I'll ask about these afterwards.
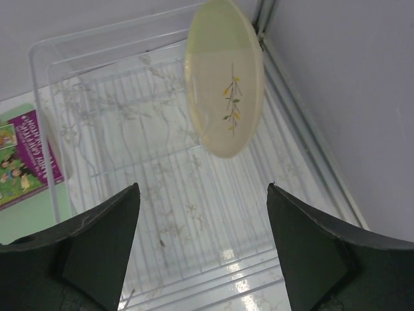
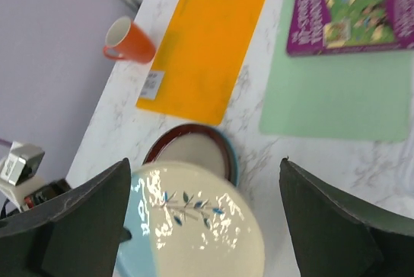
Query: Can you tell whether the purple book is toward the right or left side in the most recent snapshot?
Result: Right.
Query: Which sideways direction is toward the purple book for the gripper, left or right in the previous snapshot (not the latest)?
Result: Left.
